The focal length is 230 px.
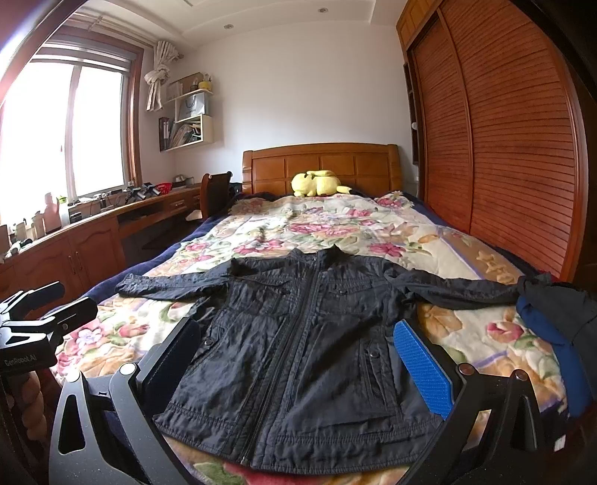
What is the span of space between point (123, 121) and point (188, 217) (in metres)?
1.175

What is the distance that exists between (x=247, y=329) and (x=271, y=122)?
6.666 ft

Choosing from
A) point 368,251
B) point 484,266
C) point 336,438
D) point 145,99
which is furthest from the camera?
point 145,99

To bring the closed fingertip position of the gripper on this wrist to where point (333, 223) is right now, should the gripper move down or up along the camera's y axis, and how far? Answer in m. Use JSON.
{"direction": "up", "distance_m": 0.192}

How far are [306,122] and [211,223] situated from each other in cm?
130.3

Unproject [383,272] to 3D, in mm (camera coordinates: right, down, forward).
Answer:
(231, 54, 609)

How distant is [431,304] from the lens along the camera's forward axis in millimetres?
467

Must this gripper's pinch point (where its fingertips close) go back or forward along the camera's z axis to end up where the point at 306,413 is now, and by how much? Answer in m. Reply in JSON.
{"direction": "forward", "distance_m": 0.107}

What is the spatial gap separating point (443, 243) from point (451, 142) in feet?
2.551

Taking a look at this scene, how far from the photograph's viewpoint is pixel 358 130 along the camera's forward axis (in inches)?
72.22

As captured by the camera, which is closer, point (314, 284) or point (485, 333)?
point (485, 333)

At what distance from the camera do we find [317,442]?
19.4 cm

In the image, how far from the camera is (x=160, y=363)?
71mm

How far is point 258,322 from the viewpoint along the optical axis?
0.449 metres

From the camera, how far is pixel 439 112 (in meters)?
1.063

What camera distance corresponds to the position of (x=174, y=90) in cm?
170.9

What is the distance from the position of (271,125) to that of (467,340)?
2181mm

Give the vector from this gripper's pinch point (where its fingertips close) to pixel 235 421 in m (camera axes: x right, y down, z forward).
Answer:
(-0.081, 0.173, 0.093)

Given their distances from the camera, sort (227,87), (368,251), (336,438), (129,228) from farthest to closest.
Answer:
(227,87) > (129,228) > (368,251) > (336,438)

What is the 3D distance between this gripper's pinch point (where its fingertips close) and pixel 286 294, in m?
0.447

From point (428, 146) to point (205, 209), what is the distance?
163.7cm

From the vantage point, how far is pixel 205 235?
1.186 metres

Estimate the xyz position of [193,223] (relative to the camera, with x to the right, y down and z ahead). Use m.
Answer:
(-0.859, -0.239, 1.718)

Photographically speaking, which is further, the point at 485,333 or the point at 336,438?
the point at 485,333

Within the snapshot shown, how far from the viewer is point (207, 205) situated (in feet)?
4.752

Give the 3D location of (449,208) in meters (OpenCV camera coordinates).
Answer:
(0.899, -0.265, 1.159)
